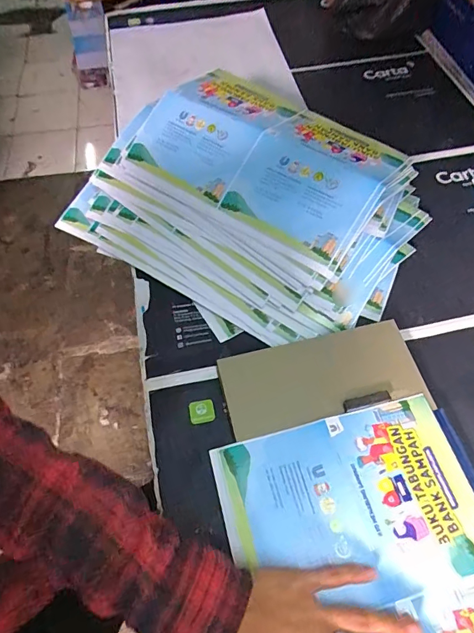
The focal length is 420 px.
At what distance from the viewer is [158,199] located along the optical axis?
0.54 m

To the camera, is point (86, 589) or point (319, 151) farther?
point (319, 151)

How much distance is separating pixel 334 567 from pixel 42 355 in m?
1.25

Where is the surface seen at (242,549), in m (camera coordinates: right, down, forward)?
(0.005, 0.191, 0.342)

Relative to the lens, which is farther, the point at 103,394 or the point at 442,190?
the point at 103,394

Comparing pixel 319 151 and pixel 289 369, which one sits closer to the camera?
pixel 289 369

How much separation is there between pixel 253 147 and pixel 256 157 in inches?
0.59

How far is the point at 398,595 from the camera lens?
1.081ft

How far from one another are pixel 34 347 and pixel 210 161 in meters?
1.14

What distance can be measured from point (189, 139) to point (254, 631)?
0.51m

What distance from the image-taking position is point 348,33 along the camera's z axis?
835mm

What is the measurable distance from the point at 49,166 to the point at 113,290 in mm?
960

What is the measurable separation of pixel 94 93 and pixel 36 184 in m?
0.91

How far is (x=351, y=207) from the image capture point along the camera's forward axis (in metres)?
0.45

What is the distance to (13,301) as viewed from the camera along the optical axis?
1.58m

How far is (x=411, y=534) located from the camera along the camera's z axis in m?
0.35

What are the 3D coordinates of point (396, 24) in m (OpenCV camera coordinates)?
(0.312, -0.572, 0.817)

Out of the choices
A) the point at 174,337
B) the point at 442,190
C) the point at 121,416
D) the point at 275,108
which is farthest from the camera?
the point at 121,416

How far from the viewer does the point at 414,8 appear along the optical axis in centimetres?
80.0

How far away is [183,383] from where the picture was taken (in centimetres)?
46.1

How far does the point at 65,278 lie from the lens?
158.9cm

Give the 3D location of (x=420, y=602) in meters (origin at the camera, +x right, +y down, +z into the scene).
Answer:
(0.145, 0.225, 0.329)

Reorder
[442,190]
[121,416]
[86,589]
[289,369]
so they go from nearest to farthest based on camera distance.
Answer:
[86,589], [289,369], [442,190], [121,416]
